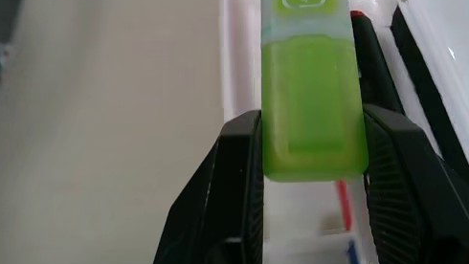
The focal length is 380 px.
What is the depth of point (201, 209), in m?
0.063
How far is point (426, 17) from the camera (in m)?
0.178
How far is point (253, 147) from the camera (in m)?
0.077
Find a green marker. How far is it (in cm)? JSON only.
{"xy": [314, 138], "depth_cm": 9.0}
